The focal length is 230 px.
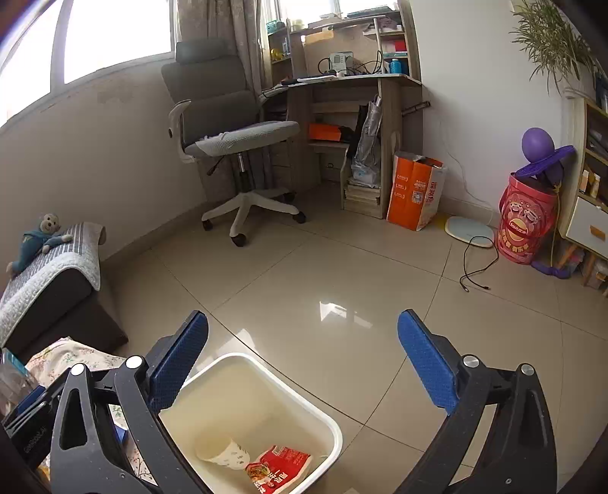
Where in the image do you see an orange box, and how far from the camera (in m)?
(414, 194), 0.932 m

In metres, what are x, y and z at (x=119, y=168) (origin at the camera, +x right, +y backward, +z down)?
(-0.954, -0.882, -0.412)

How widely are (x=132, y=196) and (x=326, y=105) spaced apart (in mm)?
1248

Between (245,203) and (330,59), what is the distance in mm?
1012

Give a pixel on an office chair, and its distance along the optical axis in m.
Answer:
(232, 141), 0.770 m

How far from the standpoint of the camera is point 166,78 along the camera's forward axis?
79.3 cm

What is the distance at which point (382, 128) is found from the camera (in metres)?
0.867

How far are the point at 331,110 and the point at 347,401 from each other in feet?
4.753

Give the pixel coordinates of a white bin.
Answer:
(327,422)

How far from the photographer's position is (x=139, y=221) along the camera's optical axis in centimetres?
106.7

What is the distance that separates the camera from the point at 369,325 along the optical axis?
2.093ft

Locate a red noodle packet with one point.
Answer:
(279, 469)

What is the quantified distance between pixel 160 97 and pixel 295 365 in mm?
1398

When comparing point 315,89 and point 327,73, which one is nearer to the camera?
point 327,73

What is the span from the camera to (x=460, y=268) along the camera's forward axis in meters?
0.764

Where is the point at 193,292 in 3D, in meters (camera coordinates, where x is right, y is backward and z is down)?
(-0.424, -0.822, 0.168)

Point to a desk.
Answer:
(353, 114)

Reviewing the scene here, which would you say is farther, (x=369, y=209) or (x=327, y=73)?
(x=369, y=209)

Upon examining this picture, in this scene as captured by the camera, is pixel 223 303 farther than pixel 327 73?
No

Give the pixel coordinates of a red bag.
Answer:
[526, 224]

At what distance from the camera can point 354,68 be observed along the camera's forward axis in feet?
3.518

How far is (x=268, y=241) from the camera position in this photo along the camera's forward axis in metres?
1.056

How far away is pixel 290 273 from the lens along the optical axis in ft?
2.836
